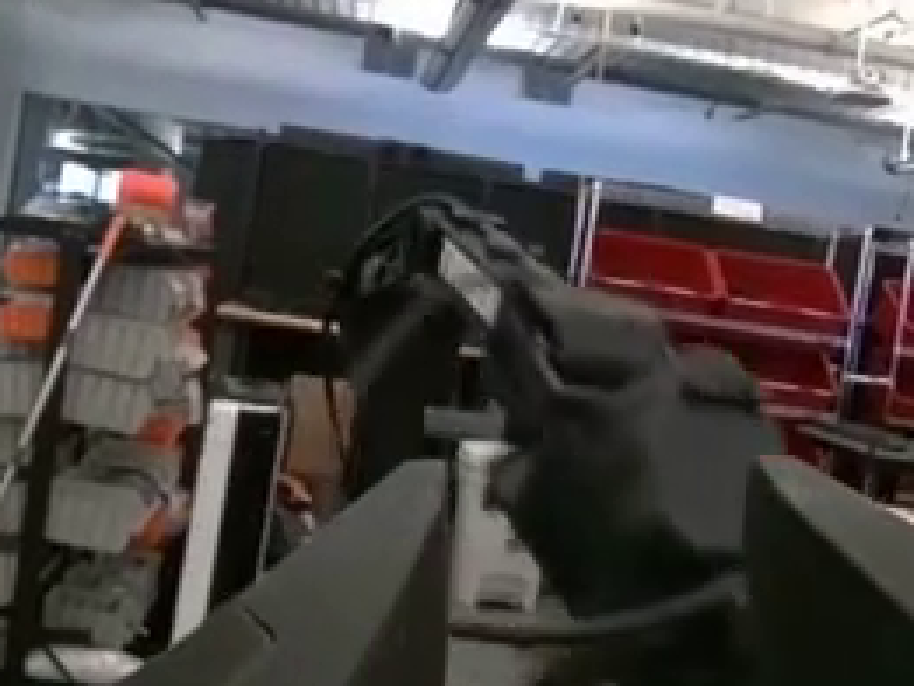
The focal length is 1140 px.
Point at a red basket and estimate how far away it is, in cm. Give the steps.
Location: (646, 267)
Edge pixels: (589, 261), (724, 284)
Span in the image = sqrt((724 - 589)**2 + (284 - 261)**2) = 137 px
Real span ~ 51.3 cm
Distance = focal length * real span / span in the image = 1140 * 51.3 / 137 = 426.9 cm
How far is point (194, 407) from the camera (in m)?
2.724
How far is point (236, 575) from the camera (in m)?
2.404
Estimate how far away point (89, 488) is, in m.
2.567
